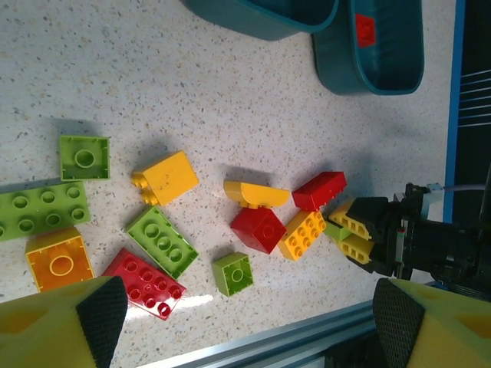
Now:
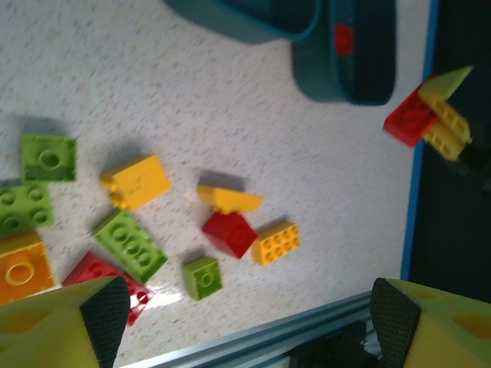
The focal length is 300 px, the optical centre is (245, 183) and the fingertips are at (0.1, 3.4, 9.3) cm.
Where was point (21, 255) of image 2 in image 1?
[61, 249]
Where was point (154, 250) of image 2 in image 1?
[185, 246]
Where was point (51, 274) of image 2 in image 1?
[89, 268]
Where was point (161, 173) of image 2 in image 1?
[188, 170]
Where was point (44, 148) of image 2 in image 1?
[79, 148]
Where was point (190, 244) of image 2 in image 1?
[220, 240]
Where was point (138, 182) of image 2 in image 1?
[166, 179]
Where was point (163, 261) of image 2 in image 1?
[194, 257]
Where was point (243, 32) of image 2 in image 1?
[262, 28]
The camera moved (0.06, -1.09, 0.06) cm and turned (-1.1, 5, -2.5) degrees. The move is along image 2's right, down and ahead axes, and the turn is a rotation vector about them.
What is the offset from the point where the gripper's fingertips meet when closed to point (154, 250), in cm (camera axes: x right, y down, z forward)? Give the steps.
Match in image 1: (185, 246)
Lens distortion: small
Without the rotation = (185, 246) rotated by (1.1, -5, 2.5) degrees = (155, 238)
Parallax in y = 238 - 250 = -12 px
Pixels from centre = 238 - 183 = 55 px
Depth = (focal length × move down - pixels from centre × move ahead) / parallax = (300 × (-1.09) - 55 × 0.06) / (-12) = (-327 - 3.3) / (-12) = -330.3 / (-12) = 27.5 cm
Right of the camera = (x - centre x) × depth / focal length = (154 - 245) × 27.5 / 300 = -8.3 cm
Down from the camera = (y - centre y) × depth / focal length = (250 - 183) × 27.5 / 300 = 6.1 cm
From the fingertips = (right, down, depth) - fingertips = (-8.3, 6.1, 27.5) - (0.1, 3.4, 9.3) = (-8.4, 2.7, 18.2) cm
Between the fingers? no
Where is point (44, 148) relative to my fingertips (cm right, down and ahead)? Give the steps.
Match in image 1: (79, 148)
Lens distortion: small
Without the rotation = (79, 148) rotated by (1.1, -5, 2.5) degrees = (44, 132)
Parallax in y = 132 - 148 = -16 px
Pixels from centre = 132 - 183 = -51 px
Depth = (focal length × move down - pixels from centre × move ahead) / parallax = (300 × (-1.09) - (-51) × 0.06) / (-16) = (-327 - (-3.06)) / (-16) = -323.94 / (-16) = 20.2 cm
Right of the camera ≈ -13.8 cm
Down from the camera ≈ -2.4 cm
From the fingertips = (right, down, depth) - fingertips = (-13.8, -2.4, 20.2) - (0.1, 3.4, 9.3) = (-13.9, -5.8, 10.9) cm
Between the fingers? no
